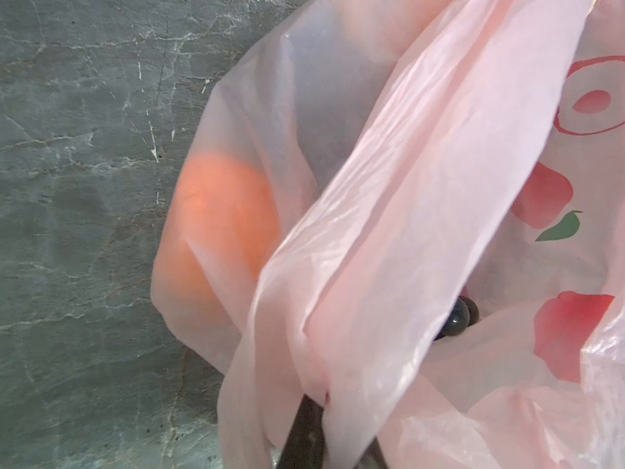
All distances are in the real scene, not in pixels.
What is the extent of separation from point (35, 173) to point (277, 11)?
14.9 cm

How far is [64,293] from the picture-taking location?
5.14 inches

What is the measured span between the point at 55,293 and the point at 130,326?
30 mm

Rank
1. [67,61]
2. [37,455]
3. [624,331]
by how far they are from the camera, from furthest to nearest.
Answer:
[67,61] → [37,455] → [624,331]

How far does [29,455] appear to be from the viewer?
11.9 cm

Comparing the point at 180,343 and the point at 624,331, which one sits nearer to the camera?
the point at 624,331

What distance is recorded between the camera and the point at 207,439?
13.4cm

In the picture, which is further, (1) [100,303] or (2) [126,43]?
(2) [126,43]

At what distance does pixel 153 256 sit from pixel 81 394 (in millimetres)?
55

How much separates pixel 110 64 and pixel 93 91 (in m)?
0.016

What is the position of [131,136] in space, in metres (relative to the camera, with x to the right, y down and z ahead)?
(-0.086, -0.044, 0.148)

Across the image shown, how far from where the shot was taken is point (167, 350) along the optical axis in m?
0.136

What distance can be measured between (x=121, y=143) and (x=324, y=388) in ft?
0.450

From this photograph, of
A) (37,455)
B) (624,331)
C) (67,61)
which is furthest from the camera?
(67,61)

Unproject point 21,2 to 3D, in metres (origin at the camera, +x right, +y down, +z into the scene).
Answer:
(-0.135, -0.101, 0.145)

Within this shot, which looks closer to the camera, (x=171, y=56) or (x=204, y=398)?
(x=204, y=398)

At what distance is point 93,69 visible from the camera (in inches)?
5.84

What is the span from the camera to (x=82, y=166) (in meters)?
0.140

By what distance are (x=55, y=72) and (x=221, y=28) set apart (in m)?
0.082

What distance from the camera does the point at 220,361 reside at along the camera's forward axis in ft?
0.459

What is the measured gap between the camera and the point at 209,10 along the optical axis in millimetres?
170

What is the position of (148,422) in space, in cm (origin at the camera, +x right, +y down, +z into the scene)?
(-6.7, 7.2, 13.0)

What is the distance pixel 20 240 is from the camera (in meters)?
0.130
